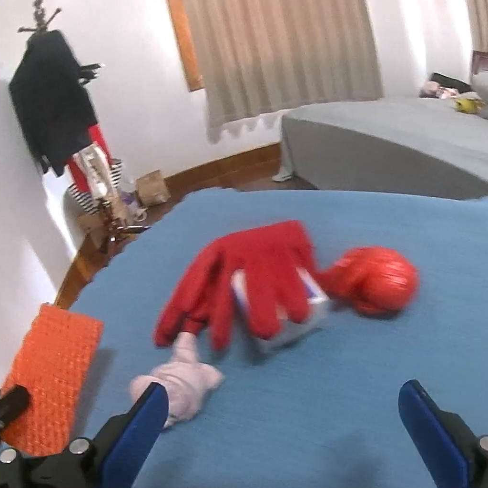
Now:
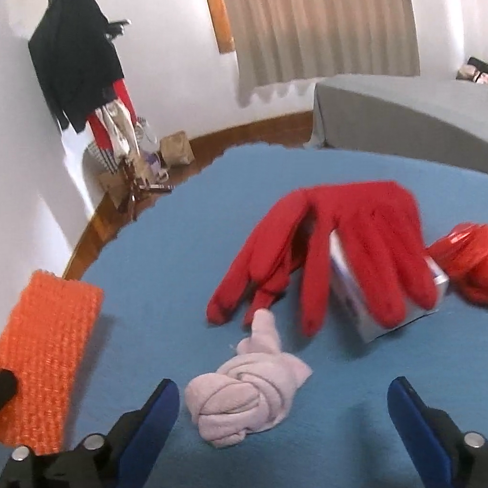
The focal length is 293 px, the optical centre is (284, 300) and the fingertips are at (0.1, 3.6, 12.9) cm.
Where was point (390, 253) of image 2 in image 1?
[273, 283]
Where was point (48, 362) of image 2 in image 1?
[56, 382]
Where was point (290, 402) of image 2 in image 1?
[203, 398]
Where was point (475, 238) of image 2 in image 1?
[361, 260]
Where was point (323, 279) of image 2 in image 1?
[225, 307]
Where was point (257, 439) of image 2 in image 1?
[182, 425]
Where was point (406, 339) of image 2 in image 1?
[300, 348]
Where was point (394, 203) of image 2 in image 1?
[287, 240]
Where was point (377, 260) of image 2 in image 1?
[262, 290]
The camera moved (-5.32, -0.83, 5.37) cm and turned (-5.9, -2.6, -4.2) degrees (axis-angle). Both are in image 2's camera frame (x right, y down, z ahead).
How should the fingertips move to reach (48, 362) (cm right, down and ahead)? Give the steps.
Same point in image 1: (56, 382)
Lens distortion: too large to triangulate
Estimated depth ≈ 13.5 cm
Right of the camera ≈ -14.7 cm
Down from the camera ≈ 3.9 cm
From the fingertips = (right, down, depth) − fingertips = (-14.7, 3.9, 13.5) − (0.1, 3.6, 12.9) = (-14.8, 0.3, 0.6) cm
If I closed now, would that point be between the fingertips? no
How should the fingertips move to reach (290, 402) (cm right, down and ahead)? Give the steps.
Same point in image 1: (203, 398)
Lens distortion: too large to triangulate
Estimated depth ≈ 13.9 cm
Right of the camera ≈ 0.3 cm
Down from the camera ≈ 5.1 cm
From the fingertips = (right, down, depth) − fingertips = (0.3, 5.1, 13.9) − (0.1, 3.6, 12.9) = (0.2, 1.5, 1.0) cm
If I closed now, would that point be between the fingertips? maybe
